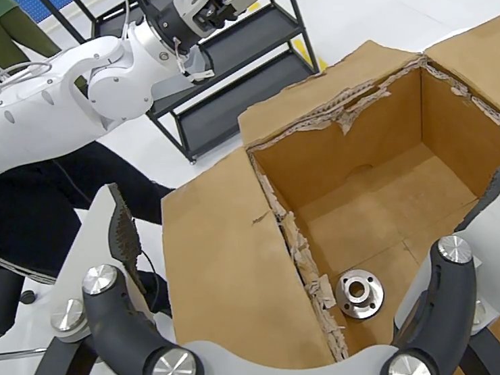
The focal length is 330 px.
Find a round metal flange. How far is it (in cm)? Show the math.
Pixel: (359, 294)
Edge pixels: (354, 318), (364, 270)
Size in the image = √((364 - 354)² + (318 - 270)²) = 49 px
True size ≈ 5.4 cm
Depth = focal length × true size / size in the image = 330 × 5.4 / 49 = 36.4 cm
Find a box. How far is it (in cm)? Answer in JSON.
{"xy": [365, 161], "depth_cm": 45.4}
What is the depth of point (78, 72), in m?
0.411
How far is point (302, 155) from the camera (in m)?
0.406
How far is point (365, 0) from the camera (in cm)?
200.6
